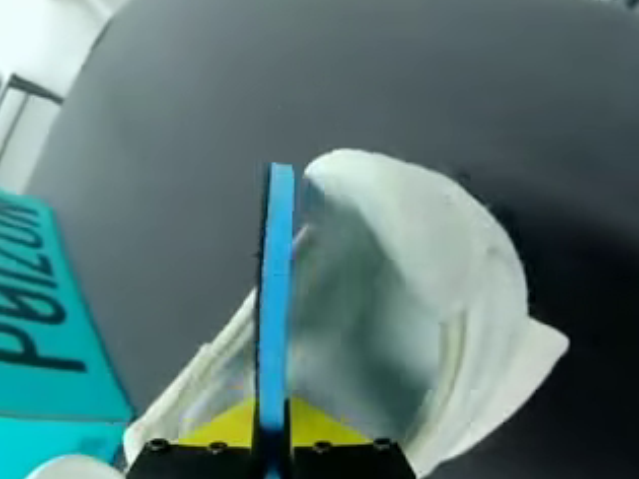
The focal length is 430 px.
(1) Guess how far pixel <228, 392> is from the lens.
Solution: 13.7 centimeters
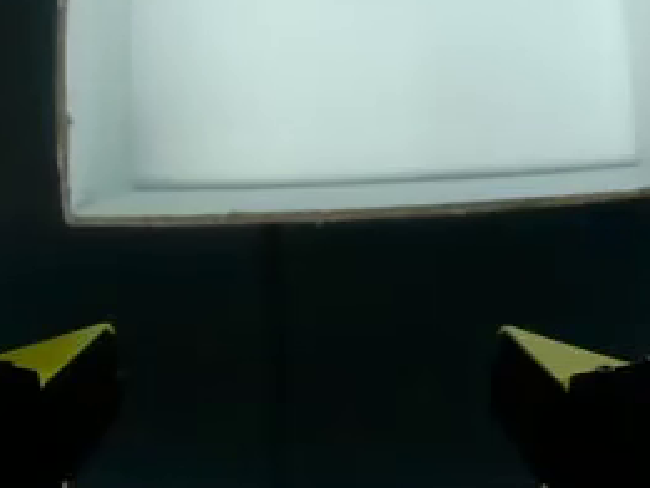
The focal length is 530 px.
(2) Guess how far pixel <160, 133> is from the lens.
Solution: 33.8 centimeters
